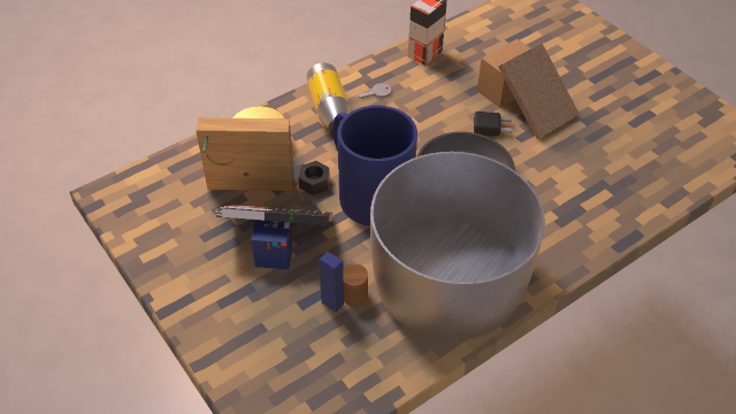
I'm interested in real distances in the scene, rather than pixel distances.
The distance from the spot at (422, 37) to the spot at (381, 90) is 101 mm.
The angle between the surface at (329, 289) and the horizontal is 90 degrees.
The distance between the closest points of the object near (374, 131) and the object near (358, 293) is 93 mm.
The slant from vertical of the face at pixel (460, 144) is 55 degrees.
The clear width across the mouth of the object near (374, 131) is 89 mm.
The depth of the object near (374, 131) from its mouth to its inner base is 115 mm.
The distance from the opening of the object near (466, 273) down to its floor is 113 mm.
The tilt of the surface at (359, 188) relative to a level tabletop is 90 degrees.
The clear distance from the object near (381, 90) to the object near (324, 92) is 27 mm.
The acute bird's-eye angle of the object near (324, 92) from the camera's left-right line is 76 degrees.
